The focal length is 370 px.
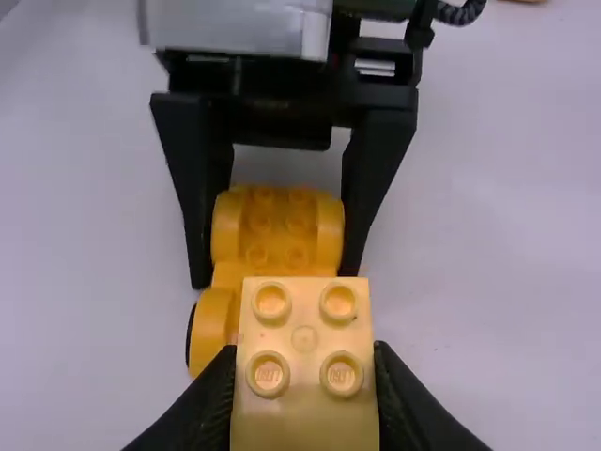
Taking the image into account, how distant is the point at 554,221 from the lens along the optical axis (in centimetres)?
21.3

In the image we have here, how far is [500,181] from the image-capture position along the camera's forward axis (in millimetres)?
226

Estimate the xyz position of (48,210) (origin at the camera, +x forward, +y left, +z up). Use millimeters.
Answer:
(182, 127, 9)

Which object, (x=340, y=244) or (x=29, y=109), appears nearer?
(x=340, y=244)

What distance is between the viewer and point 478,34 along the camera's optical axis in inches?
12.81

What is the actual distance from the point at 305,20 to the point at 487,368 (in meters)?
0.16

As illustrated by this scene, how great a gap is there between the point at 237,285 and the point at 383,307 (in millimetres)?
72

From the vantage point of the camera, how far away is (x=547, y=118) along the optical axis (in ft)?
0.88

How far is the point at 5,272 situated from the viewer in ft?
0.53

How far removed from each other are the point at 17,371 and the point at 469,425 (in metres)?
0.18

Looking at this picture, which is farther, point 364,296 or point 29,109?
point 29,109

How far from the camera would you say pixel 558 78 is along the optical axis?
29.9cm

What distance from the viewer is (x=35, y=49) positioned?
0.823 feet

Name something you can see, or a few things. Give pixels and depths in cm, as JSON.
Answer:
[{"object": "yellow block", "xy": [303, 317], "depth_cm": 8.9}]

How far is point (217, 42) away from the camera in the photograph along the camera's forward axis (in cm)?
9.1

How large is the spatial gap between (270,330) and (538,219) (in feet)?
0.64

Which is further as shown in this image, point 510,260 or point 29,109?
point 29,109

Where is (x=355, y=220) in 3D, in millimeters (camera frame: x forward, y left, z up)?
(148, -22, 4)
